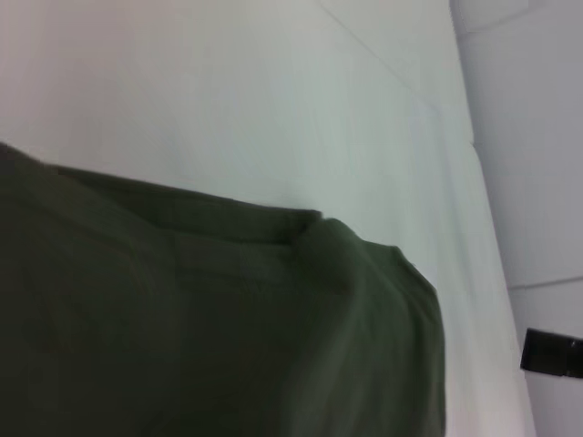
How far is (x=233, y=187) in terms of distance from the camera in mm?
280

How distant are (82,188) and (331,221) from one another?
6.78 inches

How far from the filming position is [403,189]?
490 mm

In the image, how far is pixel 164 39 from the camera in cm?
26.2

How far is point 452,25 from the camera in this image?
82.7 cm

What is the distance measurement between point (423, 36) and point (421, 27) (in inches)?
0.44

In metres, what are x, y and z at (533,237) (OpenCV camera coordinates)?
(0.329, 0.020, 0.743)

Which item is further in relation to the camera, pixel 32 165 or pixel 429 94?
pixel 429 94

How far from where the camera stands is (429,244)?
51.6 centimetres

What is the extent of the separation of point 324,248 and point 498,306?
435 mm

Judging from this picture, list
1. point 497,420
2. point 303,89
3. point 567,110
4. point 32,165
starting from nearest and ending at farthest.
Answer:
1. point 32,165
2. point 303,89
3. point 497,420
4. point 567,110

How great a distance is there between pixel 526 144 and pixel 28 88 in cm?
70.5

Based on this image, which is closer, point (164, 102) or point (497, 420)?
point (164, 102)

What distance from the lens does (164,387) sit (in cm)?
20.9

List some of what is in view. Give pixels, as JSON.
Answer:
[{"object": "shirt", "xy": [228, 337]}]

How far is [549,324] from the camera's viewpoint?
2.364 ft

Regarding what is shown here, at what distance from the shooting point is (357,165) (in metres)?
0.418

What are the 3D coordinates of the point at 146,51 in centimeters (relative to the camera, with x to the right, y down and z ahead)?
(-6.2, -7.6, 24.9)
